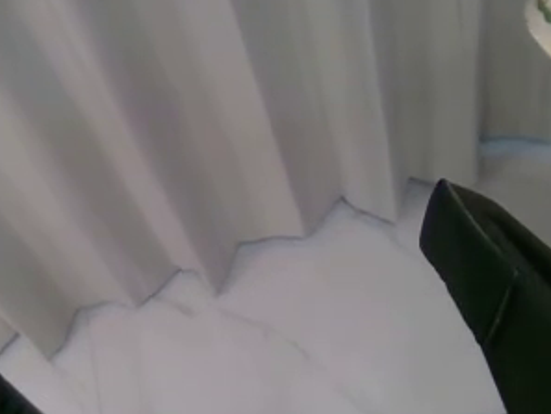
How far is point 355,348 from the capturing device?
3.993 feet

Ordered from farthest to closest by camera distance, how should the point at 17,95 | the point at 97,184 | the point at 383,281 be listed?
1. the point at 383,281
2. the point at 97,184
3. the point at 17,95

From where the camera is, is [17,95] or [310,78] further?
[310,78]

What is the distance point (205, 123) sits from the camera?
3.707 feet

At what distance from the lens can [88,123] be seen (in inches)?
40.30

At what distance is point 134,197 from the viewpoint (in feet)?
3.869

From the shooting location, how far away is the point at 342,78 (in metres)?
1.137

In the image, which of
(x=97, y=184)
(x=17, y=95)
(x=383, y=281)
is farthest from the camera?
(x=383, y=281)

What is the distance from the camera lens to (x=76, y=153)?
105.1cm

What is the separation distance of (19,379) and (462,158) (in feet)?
3.526

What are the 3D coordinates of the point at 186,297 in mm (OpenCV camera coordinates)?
(-206, 209, 1361)

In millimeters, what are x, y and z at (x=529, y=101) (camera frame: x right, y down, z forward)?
(506, -216, 1369)

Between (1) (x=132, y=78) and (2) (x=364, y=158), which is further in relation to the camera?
(2) (x=364, y=158)

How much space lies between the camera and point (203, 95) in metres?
1.085

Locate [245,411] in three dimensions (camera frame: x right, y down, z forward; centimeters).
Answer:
(-6.1, 39.6, 116.9)

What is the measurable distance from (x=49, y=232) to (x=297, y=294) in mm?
540

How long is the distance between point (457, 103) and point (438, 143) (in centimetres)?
11.1

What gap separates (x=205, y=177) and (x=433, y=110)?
1.512ft

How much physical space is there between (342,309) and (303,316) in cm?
7.9

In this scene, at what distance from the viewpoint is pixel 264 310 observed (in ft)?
4.292

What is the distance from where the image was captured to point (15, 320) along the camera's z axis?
119.8cm

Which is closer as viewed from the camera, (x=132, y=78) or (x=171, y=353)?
(x=132, y=78)

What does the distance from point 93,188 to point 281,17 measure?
458mm
